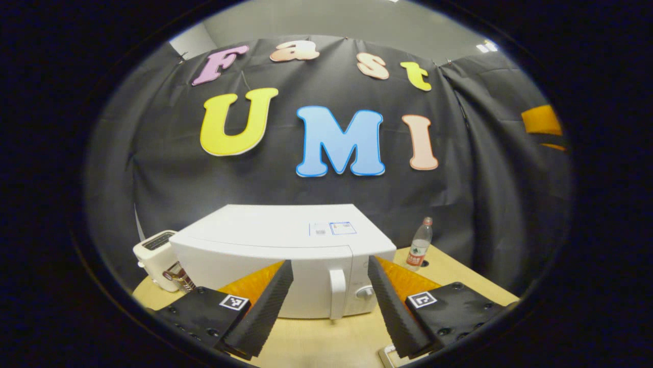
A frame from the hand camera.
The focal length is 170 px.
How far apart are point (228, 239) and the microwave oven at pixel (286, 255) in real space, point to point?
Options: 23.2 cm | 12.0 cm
12.0 cm
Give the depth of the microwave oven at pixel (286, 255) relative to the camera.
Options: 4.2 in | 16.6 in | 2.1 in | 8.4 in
8.4 in
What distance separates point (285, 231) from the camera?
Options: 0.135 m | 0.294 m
0.294 m
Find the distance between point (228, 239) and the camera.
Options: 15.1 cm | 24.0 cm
24.0 cm
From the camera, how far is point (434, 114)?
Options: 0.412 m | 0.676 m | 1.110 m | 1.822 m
0.676 m
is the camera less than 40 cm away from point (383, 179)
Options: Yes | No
No
